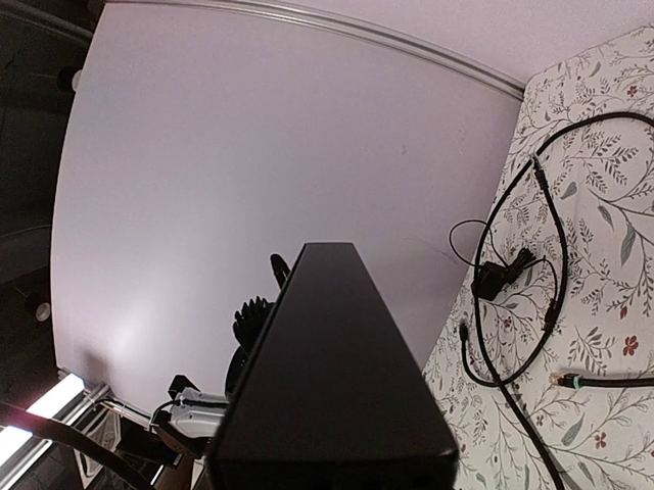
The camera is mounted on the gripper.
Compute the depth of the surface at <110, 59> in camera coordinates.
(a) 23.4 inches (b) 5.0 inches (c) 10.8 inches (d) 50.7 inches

(a) 23.4 inches

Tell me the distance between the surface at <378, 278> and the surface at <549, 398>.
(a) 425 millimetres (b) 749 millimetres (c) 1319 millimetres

(a) 425 millimetres

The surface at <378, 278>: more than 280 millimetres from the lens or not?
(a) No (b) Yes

(b) Yes

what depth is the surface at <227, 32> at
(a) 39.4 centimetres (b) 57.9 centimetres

(b) 57.9 centimetres

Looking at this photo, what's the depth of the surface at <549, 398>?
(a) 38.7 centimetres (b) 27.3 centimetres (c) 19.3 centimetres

(b) 27.3 centimetres

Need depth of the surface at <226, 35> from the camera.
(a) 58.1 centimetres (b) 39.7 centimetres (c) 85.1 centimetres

(a) 58.1 centimetres

